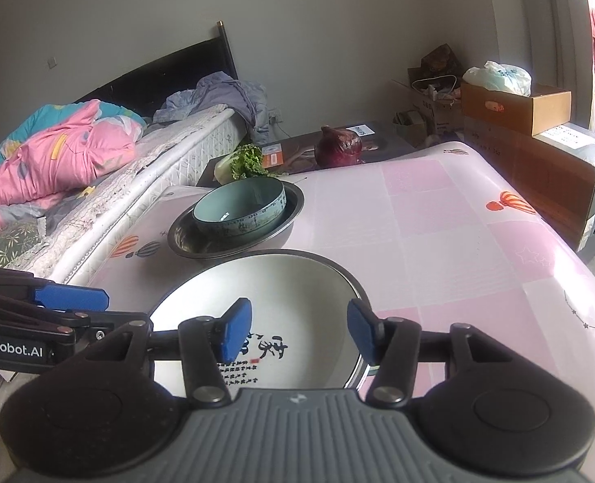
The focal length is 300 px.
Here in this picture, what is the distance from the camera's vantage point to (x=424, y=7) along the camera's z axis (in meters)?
1.244

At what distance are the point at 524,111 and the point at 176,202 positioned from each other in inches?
36.21

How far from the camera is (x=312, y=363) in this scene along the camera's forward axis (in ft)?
0.672

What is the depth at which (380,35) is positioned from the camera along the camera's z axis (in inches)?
55.45

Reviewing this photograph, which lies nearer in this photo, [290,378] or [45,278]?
[290,378]

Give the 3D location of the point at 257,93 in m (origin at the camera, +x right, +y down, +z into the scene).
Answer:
(-0.209, -0.776, 1.464)

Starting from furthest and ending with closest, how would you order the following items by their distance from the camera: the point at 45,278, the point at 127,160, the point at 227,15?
1. the point at 227,15
2. the point at 127,160
3. the point at 45,278

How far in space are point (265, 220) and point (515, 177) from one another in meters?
0.854

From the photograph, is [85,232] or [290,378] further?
[85,232]

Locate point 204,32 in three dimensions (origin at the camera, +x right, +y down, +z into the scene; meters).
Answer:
(-0.563, -1.262, 1.466)

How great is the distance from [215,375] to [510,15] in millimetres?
1571

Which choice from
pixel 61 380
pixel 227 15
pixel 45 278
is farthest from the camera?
pixel 227 15

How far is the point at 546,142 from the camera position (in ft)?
1.944

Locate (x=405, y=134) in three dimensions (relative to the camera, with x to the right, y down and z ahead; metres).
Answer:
(0.564, -0.555, 1.453)

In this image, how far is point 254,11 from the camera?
4.553 ft

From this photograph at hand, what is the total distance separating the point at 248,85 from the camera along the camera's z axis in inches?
57.22

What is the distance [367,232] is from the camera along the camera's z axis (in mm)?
338

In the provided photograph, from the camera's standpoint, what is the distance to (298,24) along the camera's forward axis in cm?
142.4

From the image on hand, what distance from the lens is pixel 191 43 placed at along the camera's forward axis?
150.5 centimetres

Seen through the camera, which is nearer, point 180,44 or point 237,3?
point 237,3

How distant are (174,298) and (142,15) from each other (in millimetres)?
2080

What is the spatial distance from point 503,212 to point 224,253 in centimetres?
31.9

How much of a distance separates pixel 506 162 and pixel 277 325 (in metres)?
0.916
